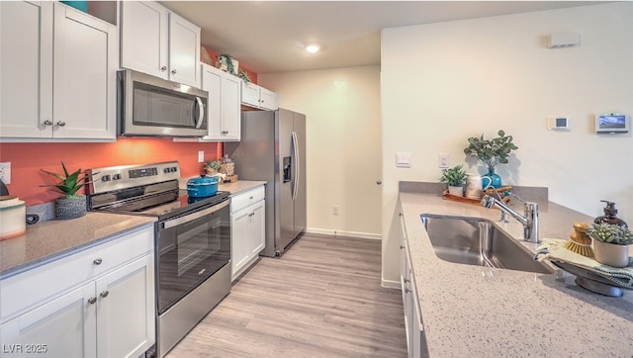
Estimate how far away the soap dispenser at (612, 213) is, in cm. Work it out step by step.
Opposite edges: (594, 220), (627, 224)
Physical span ≈ 14.0 cm
Apparent span = √((627 - 594)² + (224 - 220)²) = 33 px
Focal length ≈ 290 px
Depth = focal length · physical span / apparent span = 290 · 14.0 / 33 = 123.0 cm
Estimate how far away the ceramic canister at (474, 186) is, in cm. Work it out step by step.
Opposite edges: (475, 174), (472, 199)
Physical span ≈ 19.5 cm
Apparent span = √((475 - 472)² + (199 - 174)²) = 25 px
Depth = focal length · physical span / apparent span = 290 · 19.5 / 25 = 226.2 cm
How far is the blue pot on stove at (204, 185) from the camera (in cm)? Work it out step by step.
Opposite edges: (186, 186), (218, 186)
Physical span ≈ 24.7 cm
Apparent span = 218 - 186 = 32 px
Depth = focal length · physical span / apparent span = 290 · 24.7 / 32 = 223.8 cm
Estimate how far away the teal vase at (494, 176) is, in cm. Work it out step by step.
Opposite edges: (488, 168), (498, 188)
Physical span ≈ 17.3 cm
Apparent span = √((498 - 488)² + (188 - 168)²) = 22 px
Depth = focal length · physical span / apparent span = 290 · 17.3 / 22 = 228.0 cm
